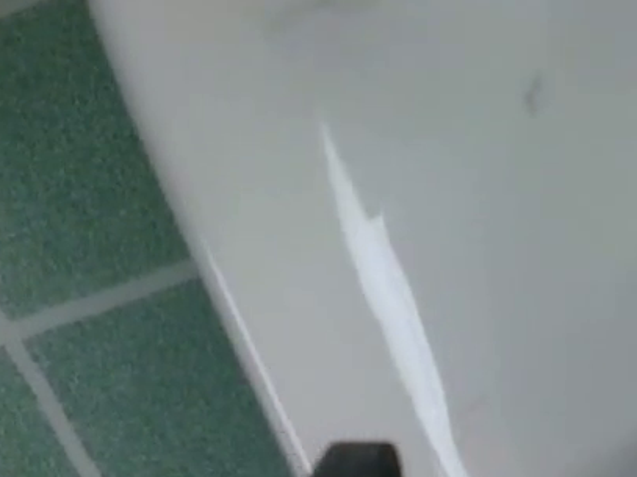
How far does the surface at column 163, row 440 sit from the surface at column 338, row 251? about 4.7 cm
What is the true 3D distance from the surface at column 255, row 260 to the surface at column 634, row 113? about 4.7 cm
What's the z-distance of the surface at column 453, row 324 from the camera? about 17.3 cm
Depth of the surface at column 619, row 279 from the viewer? about 16.7 cm
Now find how far the surface at column 619, row 279 is from the surface at column 481, row 154. about 2.3 cm
